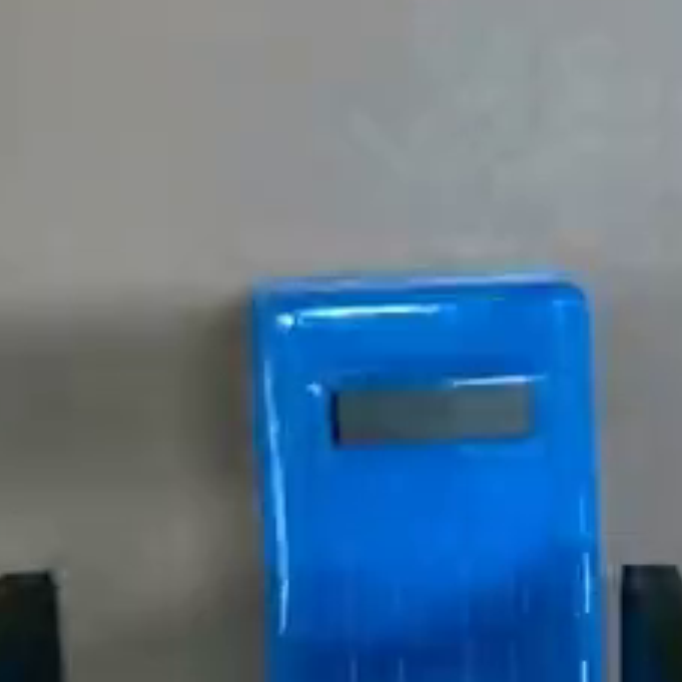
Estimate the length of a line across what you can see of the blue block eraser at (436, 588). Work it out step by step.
Real size ≈ 4.9 cm
Edge pixels: (269, 595), (599, 583)
Size in the image = sqrt((599 - 269)^2 + (595 - 583)^2) = 330 px
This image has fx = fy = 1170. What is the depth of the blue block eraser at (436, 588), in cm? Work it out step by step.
Distance = focal length * real size / size in the image = 1170 * 4.9 / 330 = 17.4 cm
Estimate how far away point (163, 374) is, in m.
0.206
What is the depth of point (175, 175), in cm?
20.8
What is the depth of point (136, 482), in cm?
20.5
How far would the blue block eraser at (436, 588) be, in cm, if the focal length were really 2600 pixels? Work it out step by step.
Distance = focal length * real size / size in the image = 2600 * 4.9 / 330 = 38.6 cm
